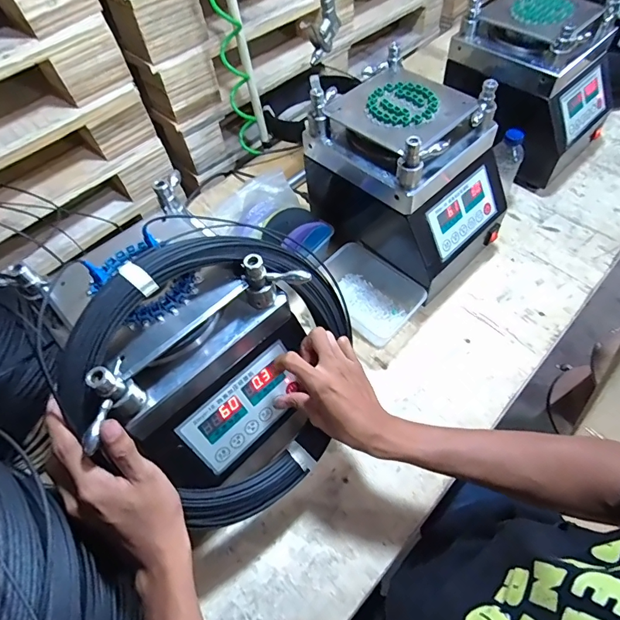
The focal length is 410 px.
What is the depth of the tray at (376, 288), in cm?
71.0
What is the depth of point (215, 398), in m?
0.44
